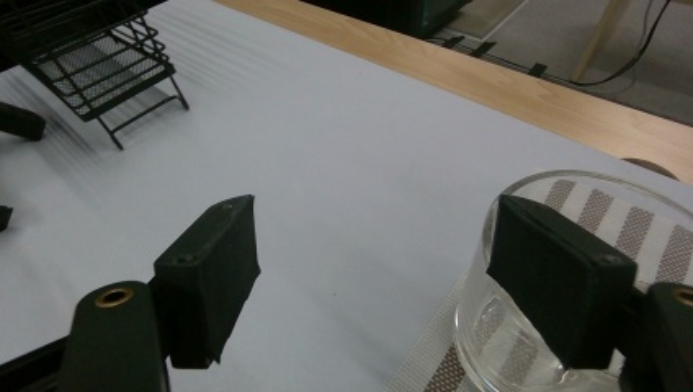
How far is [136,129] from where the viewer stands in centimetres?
29.9

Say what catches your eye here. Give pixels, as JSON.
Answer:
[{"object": "clear glass bowl", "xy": [507, 338]}]

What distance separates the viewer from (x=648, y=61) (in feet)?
4.777

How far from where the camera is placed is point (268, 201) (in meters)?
0.240

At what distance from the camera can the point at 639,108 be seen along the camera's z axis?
4.214 feet

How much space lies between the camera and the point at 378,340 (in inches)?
7.05

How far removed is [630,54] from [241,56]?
5.735ft

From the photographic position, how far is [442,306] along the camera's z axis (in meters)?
0.187

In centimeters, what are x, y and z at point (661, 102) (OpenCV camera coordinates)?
(116.1, -34.5, 129.9)

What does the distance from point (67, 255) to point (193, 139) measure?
11.7cm

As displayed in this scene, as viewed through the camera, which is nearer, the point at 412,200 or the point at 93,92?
the point at 412,200

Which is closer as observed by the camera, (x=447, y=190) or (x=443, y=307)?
(x=443, y=307)

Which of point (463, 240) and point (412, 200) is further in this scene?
point (412, 200)

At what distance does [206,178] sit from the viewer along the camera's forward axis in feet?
0.843

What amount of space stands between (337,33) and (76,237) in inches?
13.09

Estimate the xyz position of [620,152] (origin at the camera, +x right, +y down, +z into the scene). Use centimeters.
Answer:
(21.4, -3.4, 27.5)

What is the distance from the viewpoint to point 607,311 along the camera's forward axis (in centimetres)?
6.5

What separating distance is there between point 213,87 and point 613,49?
178.9 centimetres
